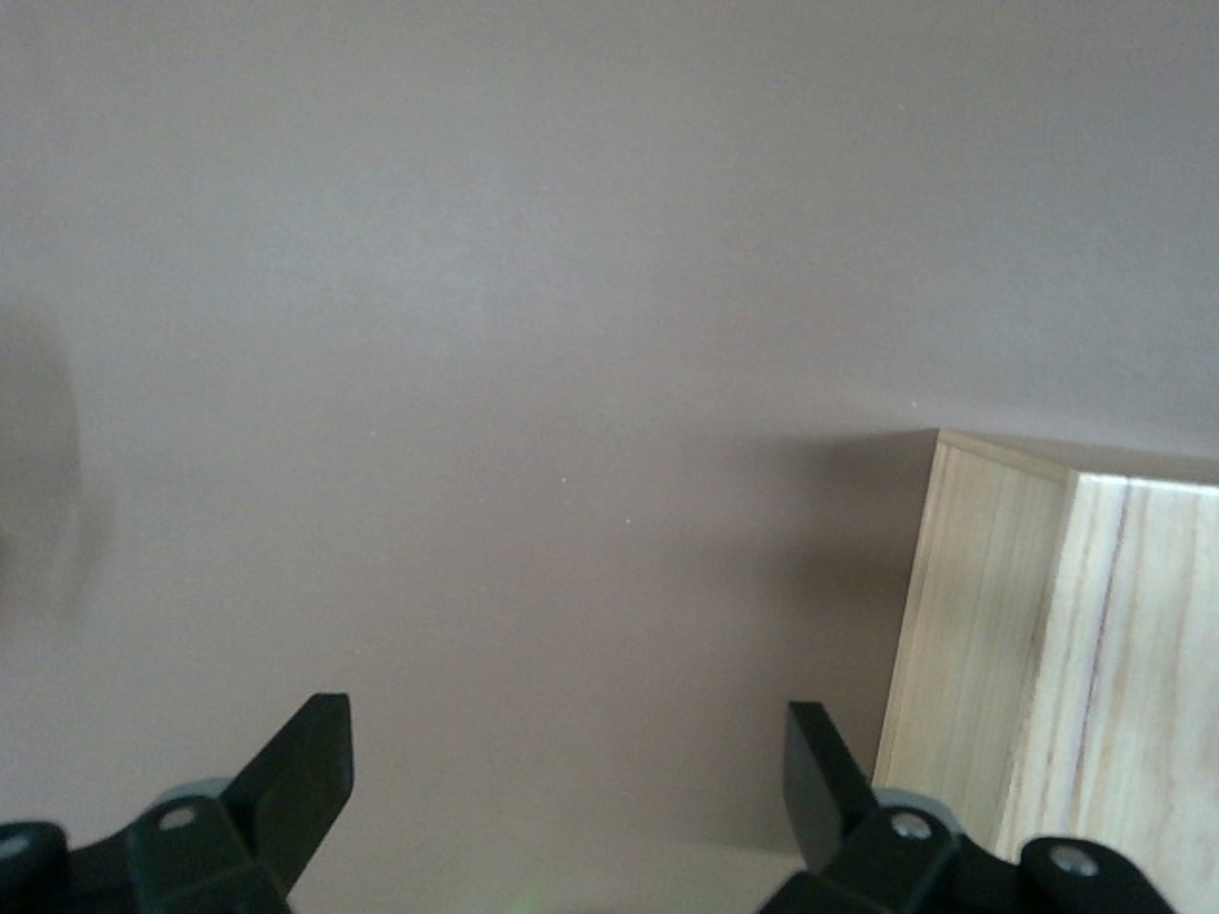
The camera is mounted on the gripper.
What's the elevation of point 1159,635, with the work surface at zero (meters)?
It's 0.216 m up.
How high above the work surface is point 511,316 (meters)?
It's 0.000 m up.
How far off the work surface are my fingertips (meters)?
I'd estimate 0.480 m.
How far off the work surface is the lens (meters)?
The camera is at 0.631 m.
